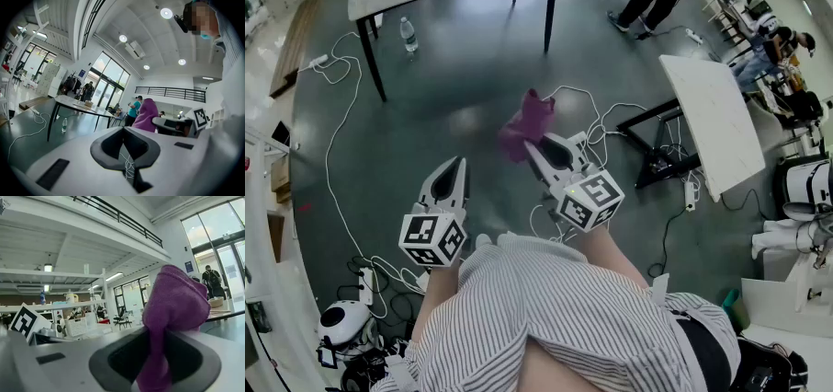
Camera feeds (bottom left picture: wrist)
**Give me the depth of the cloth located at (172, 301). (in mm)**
Roughly 92 millimeters.

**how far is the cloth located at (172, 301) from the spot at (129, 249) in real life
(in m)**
I get 2.727 meters.

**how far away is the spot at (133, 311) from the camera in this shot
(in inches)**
The spot at (133, 311) sits about 233.4 inches away.

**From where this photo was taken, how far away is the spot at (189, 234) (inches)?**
The spot at (189, 234) sits about 129.6 inches away.

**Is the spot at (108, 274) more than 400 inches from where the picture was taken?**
no

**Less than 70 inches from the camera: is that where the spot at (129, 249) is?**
no

